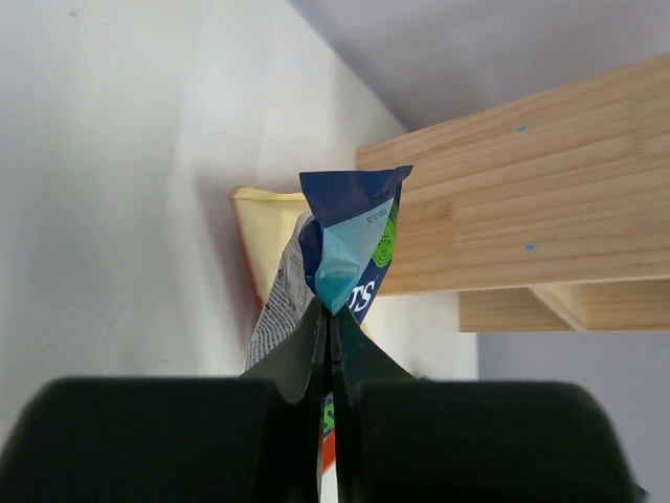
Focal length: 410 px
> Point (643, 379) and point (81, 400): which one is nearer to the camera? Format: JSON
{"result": "point (81, 400)"}
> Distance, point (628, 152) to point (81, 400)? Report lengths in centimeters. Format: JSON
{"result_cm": 44.0}
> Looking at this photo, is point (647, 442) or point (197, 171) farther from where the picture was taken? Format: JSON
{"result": "point (647, 442)"}
